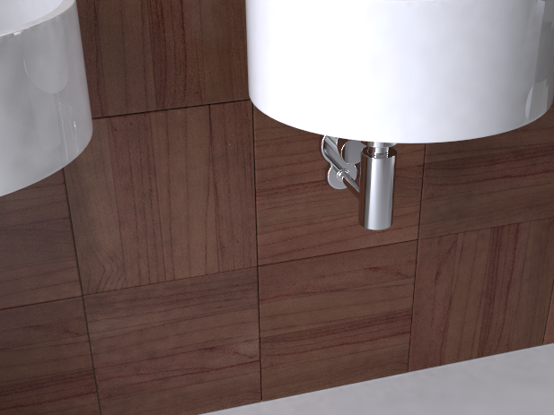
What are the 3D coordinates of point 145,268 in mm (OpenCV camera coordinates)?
(-229, 106, 1376)

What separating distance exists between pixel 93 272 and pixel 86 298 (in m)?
0.05

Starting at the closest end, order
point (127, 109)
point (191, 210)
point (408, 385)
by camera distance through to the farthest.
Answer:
point (127, 109) → point (191, 210) → point (408, 385)

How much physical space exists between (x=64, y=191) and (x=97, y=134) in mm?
109

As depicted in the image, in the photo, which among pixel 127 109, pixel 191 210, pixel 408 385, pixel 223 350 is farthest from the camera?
pixel 408 385

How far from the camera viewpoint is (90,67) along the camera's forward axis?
1.20 metres

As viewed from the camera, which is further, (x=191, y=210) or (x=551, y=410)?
(x=551, y=410)

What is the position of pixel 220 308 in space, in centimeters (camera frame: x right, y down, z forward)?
(-10, 19, 146)

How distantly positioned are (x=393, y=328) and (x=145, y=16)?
796mm

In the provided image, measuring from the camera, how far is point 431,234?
153 cm

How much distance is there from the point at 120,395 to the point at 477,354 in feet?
2.47

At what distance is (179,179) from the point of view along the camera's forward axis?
132 centimetres

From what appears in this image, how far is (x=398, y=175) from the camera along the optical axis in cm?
145

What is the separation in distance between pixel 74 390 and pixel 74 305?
0.61 ft

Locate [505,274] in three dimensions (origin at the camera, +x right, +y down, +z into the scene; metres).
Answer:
(0.46, 0.14, 1.63)

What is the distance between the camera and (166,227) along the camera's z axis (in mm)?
1353

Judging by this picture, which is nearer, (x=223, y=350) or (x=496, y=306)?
(x=223, y=350)

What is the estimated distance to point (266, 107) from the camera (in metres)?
1.04

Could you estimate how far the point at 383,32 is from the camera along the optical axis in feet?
2.93

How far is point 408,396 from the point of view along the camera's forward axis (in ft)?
5.25

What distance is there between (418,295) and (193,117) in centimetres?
60

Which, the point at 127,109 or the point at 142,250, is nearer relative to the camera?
the point at 127,109

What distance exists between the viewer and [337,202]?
1.43 metres
